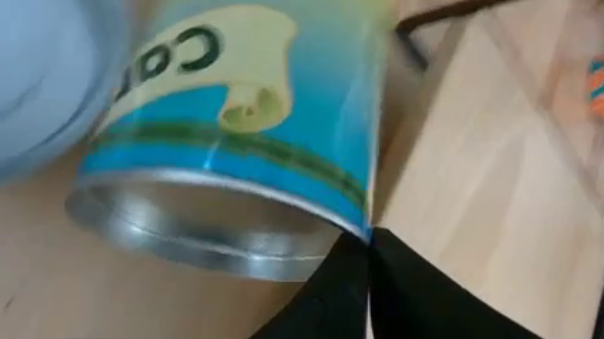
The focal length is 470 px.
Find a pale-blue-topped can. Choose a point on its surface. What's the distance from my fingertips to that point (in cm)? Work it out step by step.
Where the fingertips would meet: at (363, 247), depth ≈ 11.0 cm
Pale-blue-topped can: at (225, 178), depth ≈ 8.1 cm
Forward = object depth − fingertip depth = 8.1 − 11.0 = -2.9 cm
Right of the fingertips ≈ -2.7 cm
Down from the fingertips ≈ -1.7 cm
Straight-line distance = √(forward² + right² + down²) = √((-2.9)² + (-2.7)² + (-1.7)²) = 4.3 cm
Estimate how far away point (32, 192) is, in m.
0.134
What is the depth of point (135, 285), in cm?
15.3
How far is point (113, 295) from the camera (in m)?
0.148
